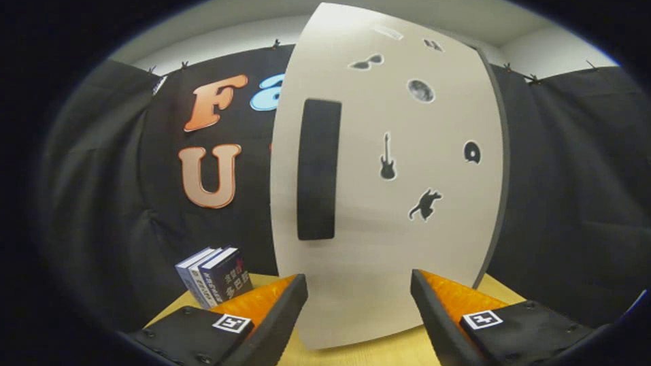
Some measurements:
The 3D distance between the surface at <241, 242> and the surface at <186, 207> comes to 34 cm.
The 3D distance between the surface at <536, 143> and the surface at <262, 99> comes to 139 cm.
The 3D distance between the surface at <505, 237> and the surface at <494, 313> comes to 116 cm.
The distance between the lens and the surface at <241, 242> is 86 cm.
In the comparison between the surface at <536, 143> and the surface at <494, 313>, the closer to the camera is the surface at <494, 313>.
The distance from the camera to the surface at <186, 207> is 88 cm.
From where the picture was taken, the surface at <234, 294> is about 49 cm away.
